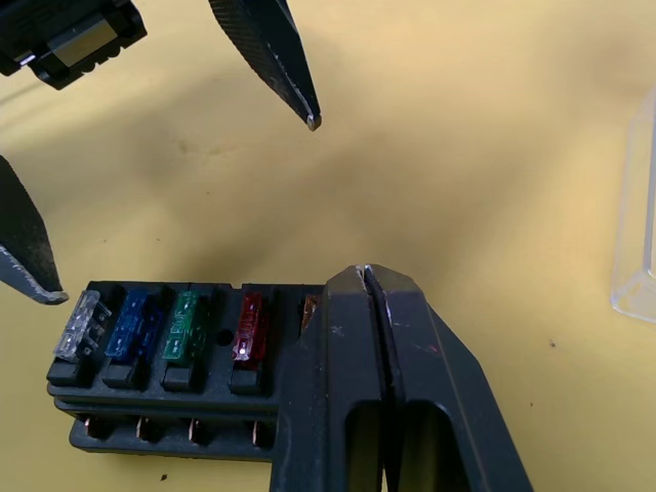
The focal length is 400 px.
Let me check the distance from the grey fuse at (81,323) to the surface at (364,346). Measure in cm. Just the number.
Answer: 8.2
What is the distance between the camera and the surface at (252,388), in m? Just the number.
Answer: 0.095
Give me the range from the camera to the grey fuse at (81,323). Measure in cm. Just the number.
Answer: 10.5
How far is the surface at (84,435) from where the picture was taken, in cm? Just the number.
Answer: 10.7
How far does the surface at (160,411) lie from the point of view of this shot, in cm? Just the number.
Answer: 10.0
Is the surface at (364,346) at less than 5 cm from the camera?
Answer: no
